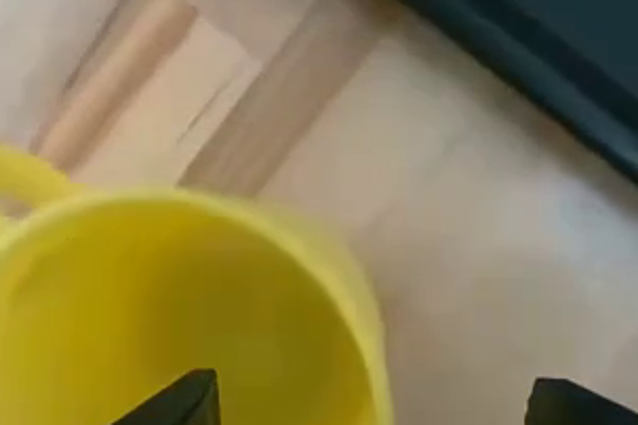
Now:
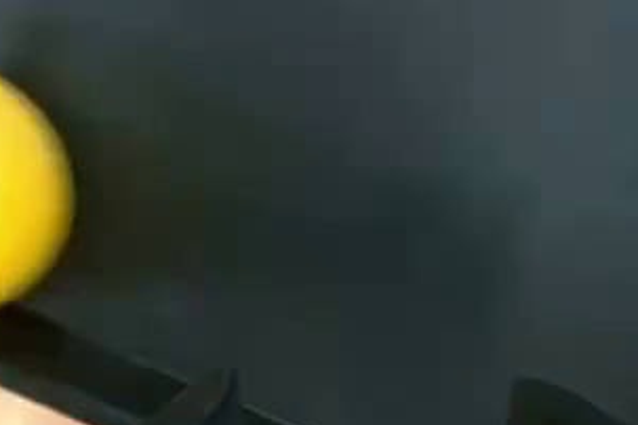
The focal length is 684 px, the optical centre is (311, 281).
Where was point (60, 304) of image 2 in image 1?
out of view
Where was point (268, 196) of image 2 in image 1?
out of view
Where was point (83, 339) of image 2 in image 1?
out of view
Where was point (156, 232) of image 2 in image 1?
out of view
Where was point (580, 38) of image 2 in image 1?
out of view
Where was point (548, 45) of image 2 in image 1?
out of view
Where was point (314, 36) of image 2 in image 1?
out of view
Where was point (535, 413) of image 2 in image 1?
on the gripper
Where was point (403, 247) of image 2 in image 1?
out of view
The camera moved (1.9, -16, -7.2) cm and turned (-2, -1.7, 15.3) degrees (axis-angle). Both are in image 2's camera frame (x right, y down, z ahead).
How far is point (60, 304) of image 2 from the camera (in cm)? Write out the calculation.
Match in image 1: out of view, so can't triangulate
Depth ≈ 25.4 cm
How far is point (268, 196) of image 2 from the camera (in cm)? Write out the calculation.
Match in image 1: out of view, so can't triangulate
Depth ≈ 23.8 cm
